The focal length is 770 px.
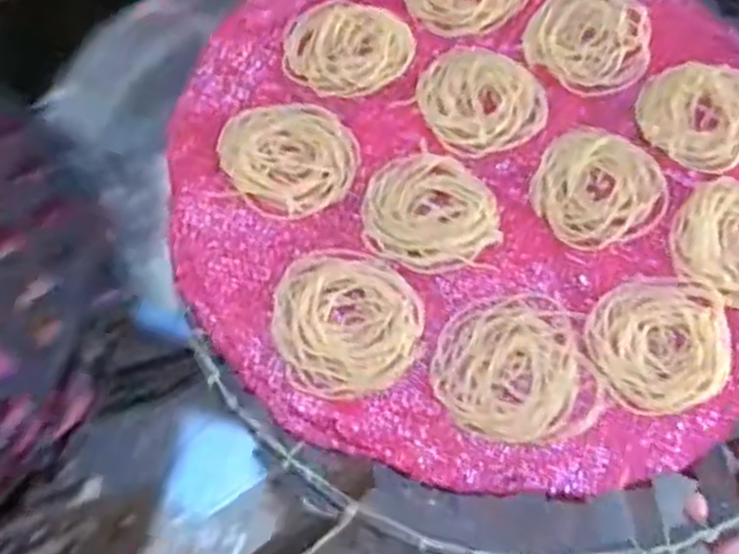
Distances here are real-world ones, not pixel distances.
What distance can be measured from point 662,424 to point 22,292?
15.36 inches

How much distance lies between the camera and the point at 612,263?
1.273ft

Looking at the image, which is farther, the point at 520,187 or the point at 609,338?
the point at 520,187

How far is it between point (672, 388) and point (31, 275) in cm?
39.5

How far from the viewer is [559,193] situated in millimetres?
408

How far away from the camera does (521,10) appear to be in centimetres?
46.0

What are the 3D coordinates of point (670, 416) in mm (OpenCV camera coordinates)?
(141, 65, 353)

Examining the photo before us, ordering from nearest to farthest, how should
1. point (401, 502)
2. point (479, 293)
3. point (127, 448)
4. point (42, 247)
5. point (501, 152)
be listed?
point (401, 502)
point (479, 293)
point (501, 152)
point (42, 247)
point (127, 448)

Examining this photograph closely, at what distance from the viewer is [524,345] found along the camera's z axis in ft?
1.203

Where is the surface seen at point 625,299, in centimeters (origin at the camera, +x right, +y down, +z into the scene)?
(12.8, 1.1, 37.7)

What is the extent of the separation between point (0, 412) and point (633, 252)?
364 mm

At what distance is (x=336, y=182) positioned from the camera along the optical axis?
41.3 centimetres

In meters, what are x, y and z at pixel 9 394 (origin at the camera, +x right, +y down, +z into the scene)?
(-0.207, 0.067, 0.466)

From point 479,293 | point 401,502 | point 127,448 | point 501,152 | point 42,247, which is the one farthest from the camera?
point 127,448

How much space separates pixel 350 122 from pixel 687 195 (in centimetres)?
19.0

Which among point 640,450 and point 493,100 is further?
point 493,100

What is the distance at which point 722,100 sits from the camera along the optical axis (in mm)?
429

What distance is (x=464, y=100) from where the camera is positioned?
43.5cm

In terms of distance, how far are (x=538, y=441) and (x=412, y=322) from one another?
0.081 meters

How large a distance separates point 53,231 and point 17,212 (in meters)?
0.032

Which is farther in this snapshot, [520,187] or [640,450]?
[520,187]

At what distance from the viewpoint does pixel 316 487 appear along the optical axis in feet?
1.134

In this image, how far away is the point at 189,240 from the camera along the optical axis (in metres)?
0.395
